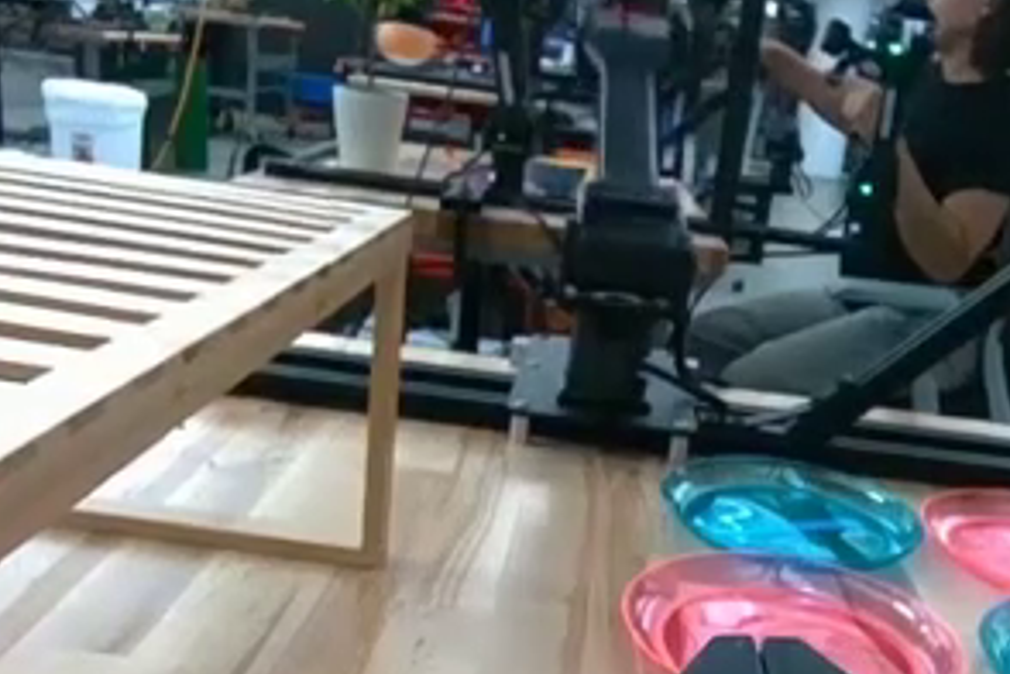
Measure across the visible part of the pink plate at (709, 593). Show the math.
Physical size ≈ 16.8 cm
Edge pixels: (623, 597), (965, 656)
Size in the image = √((965 - 623)² + (656 - 597)²) = 347 px
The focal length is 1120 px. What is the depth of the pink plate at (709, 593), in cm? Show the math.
Depth = focal length · physical size / size in the image = 1120 · 16.8 / 347 = 54.2 cm
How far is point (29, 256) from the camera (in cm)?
33.1
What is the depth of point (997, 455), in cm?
81.2
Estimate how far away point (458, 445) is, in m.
0.729
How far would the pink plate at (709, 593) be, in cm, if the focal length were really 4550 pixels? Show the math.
Depth = focal length · physical size / size in the image = 4550 · 16.8 / 347 = 220.3 cm
